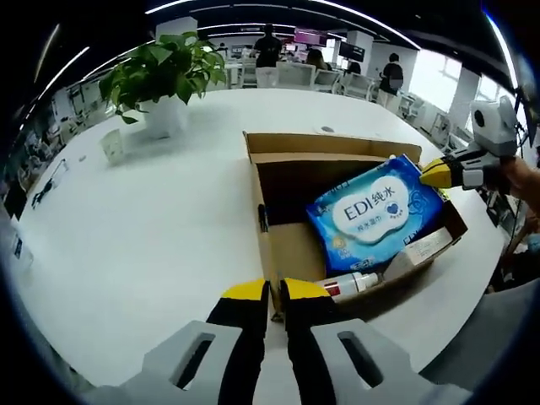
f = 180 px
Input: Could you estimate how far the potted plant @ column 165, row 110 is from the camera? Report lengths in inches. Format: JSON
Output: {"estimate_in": 14.2}
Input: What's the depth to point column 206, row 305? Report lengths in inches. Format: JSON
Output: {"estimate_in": 6.5}
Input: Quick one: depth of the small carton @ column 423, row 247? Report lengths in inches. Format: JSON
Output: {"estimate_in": 6.1}
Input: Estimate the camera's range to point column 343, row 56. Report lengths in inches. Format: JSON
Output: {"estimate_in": 99.8}
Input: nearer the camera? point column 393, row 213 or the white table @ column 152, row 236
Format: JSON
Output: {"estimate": "point column 393, row 213"}
